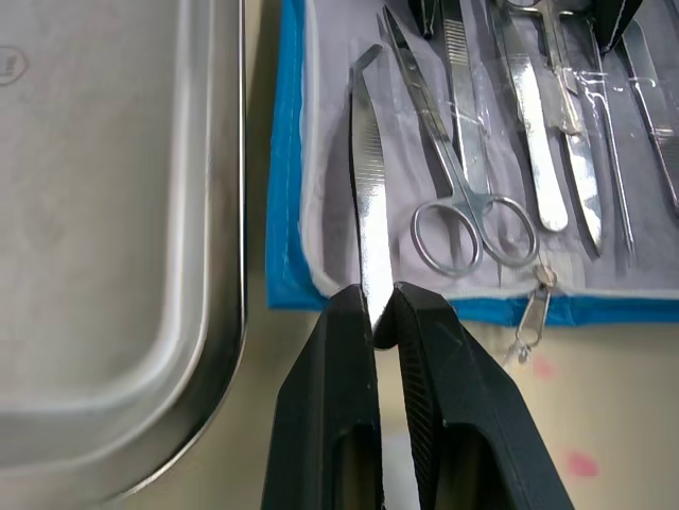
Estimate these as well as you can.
the metal tray near x=118, y=213 depth estimate: 15 centimeters
the spot at x=540, y=129 depth estimate: 15 centimeters
the spot at x=69, y=114 depth estimate: 16 centimeters
the spot at x=625, y=177 depth estimate: 15 centimeters
the spot at x=195, y=311 depth estimate: 13 centimeters
the spot at x=654, y=259 depth estimate: 15 centimeters
